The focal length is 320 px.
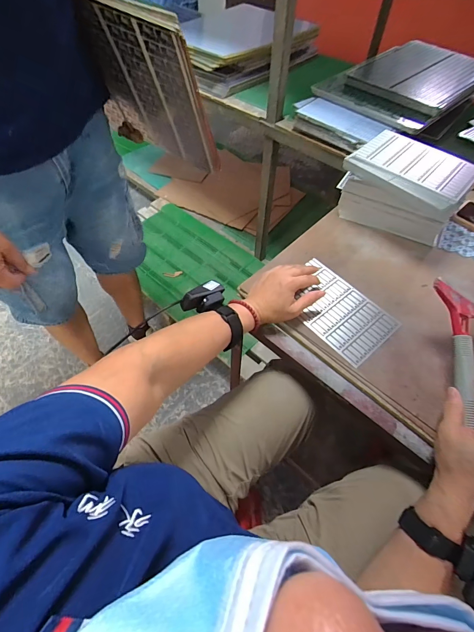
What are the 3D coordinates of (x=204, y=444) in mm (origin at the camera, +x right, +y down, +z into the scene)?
(-52, 202, 510)

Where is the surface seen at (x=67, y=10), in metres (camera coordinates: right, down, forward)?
(-0.261, -0.471, 0.498)

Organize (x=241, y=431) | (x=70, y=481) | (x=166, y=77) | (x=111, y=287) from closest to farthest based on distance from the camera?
1. (x=70, y=481)
2. (x=241, y=431)
3. (x=166, y=77)
4. (x=111, y=287)

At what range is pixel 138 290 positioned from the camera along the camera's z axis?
45.68 inches

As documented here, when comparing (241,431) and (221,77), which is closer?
(241,431)

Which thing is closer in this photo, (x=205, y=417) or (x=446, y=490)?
(x=446, y=490)

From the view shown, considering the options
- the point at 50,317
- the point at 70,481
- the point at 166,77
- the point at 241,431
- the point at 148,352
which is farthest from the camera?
the point at 50,317

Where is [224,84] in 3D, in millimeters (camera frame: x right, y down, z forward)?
(-44, -811, 1135)

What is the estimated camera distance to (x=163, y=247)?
1528 mm

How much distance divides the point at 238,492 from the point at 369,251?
0.49 m

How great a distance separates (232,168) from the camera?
1980 mm

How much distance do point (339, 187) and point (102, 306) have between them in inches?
47.96

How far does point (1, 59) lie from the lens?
46.9cm

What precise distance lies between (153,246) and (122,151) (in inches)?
24.34

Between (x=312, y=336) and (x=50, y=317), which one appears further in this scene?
(x=50, y=317)

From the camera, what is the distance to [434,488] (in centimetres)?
38.2

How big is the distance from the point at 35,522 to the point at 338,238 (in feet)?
2.06

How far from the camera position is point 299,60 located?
136.1 centimetres

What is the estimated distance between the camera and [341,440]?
0.77m

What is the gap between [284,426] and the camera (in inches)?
20.79

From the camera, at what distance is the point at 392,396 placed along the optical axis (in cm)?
45.6

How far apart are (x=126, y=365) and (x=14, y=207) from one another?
1.626 feet

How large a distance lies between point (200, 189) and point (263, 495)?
5.041ft
